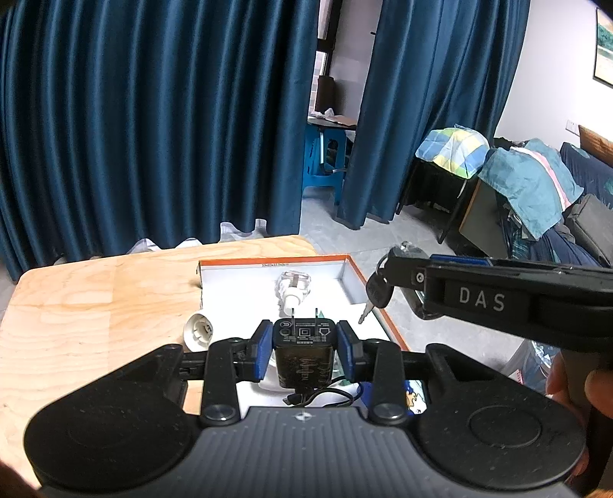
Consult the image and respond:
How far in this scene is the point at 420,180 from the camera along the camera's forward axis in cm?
160.1

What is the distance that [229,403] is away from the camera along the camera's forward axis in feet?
0.211

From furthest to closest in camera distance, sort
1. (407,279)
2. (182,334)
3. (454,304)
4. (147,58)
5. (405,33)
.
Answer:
(405,33), (147,58), (182,334), (407,279), (454,304)

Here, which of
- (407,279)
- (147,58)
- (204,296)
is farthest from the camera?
(147,58)

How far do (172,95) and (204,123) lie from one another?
0.498 feet

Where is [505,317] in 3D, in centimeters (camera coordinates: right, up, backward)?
(6.1, -1.7, -7.1)

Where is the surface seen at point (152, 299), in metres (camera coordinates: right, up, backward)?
(-0.212, -0.052, -0.356)

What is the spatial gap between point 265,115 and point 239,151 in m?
0.168

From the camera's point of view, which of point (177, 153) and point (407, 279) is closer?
point (407, 279)

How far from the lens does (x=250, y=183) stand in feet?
3.465

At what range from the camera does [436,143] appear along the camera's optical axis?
1.305 meters

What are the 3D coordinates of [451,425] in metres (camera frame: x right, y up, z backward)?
(0.033, -0.037, -0.050)

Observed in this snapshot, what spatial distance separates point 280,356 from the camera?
0.133 metres

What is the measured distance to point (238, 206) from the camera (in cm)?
112.4

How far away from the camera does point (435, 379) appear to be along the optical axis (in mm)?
75

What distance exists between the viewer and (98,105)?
0.596 m

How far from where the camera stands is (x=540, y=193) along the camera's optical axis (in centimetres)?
88.3

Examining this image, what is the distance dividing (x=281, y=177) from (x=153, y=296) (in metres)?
0.783

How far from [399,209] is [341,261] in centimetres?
131.8

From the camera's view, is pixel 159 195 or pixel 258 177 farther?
pixel 258 177

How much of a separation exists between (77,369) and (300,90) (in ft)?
3.224

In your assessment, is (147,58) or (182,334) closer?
(182,334)

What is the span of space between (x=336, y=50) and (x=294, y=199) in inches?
84.84
